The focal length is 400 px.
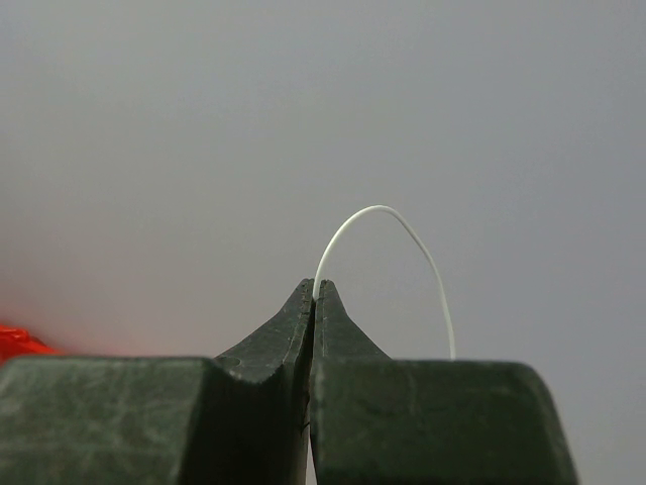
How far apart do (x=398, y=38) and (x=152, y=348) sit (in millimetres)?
442

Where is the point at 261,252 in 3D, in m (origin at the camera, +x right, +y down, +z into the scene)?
(-0.067, 0.011, 0.387)

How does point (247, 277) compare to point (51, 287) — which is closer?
point (247, 277)

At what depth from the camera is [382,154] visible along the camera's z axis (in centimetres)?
31.5

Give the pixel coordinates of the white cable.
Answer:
(404, 224)

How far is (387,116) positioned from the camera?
0.305m

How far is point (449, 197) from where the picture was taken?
30.6cm

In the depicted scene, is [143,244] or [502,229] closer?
[502,229]

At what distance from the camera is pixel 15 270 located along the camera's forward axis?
0.553m

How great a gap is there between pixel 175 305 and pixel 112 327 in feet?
0.413

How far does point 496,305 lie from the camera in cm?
31.5

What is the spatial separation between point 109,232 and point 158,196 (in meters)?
0.097

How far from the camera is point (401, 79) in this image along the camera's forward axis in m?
0.293

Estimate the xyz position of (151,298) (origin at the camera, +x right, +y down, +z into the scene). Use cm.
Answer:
(-21.1, 6.9, 46.7)

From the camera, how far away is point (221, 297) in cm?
42.4

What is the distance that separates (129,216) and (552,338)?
433mm

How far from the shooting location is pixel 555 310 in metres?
0.299

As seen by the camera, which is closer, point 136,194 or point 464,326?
point 464,326
